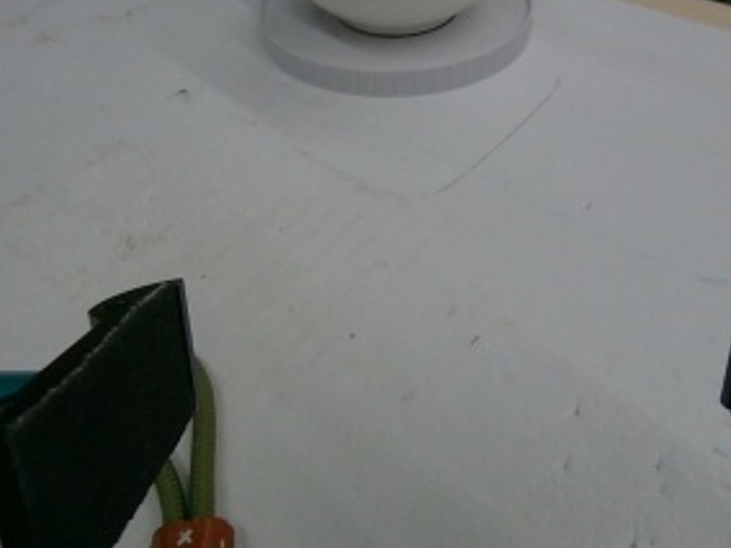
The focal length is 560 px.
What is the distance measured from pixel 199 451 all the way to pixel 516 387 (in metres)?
0.10

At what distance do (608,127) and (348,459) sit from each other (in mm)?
208

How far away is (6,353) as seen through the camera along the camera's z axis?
8.40 inches

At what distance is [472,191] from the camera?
0.825ft

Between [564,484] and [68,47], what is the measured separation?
1.236 ft

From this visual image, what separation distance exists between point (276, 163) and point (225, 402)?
0.413 ft

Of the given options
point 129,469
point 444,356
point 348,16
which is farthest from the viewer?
point 348,16

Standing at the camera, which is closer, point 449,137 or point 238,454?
point 238,454

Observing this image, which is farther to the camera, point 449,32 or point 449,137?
point 449,32

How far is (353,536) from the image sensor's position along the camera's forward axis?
0.16 metres

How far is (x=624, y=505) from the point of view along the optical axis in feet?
0.53

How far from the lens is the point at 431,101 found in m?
0.30

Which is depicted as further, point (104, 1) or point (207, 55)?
point (104, 1)

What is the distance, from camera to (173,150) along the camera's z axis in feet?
0.94

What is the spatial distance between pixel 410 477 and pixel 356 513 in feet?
0.06

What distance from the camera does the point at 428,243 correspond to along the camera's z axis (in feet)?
0.77

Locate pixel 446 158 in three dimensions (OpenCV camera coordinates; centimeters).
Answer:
(3.9, -5.6, 26.7)

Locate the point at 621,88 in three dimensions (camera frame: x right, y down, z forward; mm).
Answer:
(139, -101, 295)

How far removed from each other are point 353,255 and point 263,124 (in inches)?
4.15

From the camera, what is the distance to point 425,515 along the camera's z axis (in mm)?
164

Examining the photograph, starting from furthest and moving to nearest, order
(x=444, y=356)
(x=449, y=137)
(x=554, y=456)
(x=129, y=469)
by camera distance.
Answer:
(x=449, y=137) > (x=444, y=356) > (x=554, y=456) > (x=129, y=469)

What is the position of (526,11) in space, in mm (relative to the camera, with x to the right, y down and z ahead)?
(97, -158, 331)

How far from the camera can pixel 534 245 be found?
0.748ft
